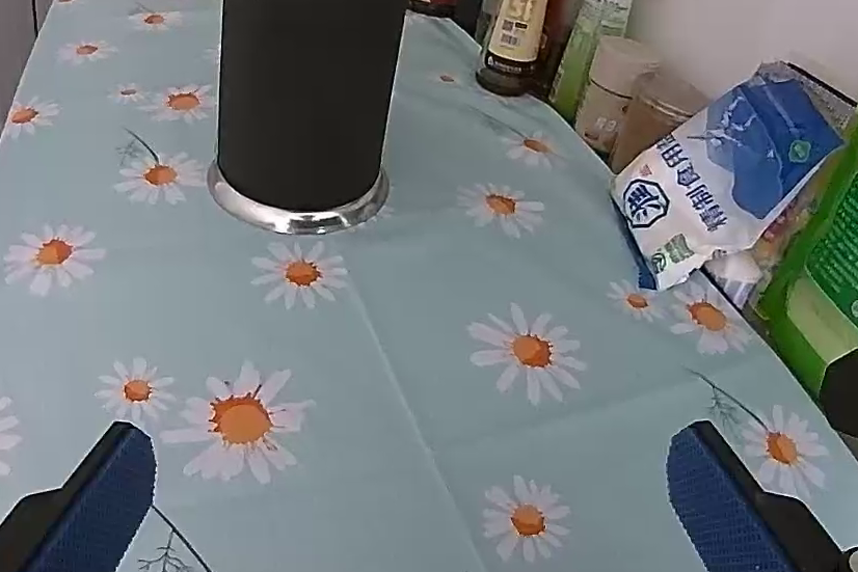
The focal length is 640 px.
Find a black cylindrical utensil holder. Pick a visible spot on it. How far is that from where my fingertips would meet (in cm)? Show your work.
Where the fingertips would meet: pixel (415, 419), depth ~ 13.1 cm
Black cylindrical utensil holder: pixel (311, 33), depth ~ 31.5 cm
Ahead = object depth - fingertip depth = 31.5 - 13.1 = 18.4 cm
Right of the fingertips ~ -5.4 cm
Down from the fingertips ~ -14.8 cm
Total distance = sqrt(ahead**2 + right**2 + down**2) = sqrt(18.4**2 + (-5.4)**2 + (-14.8)**2) = 24.2 cm
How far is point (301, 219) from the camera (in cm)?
38.7
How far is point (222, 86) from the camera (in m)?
0.360
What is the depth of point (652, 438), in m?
0.306
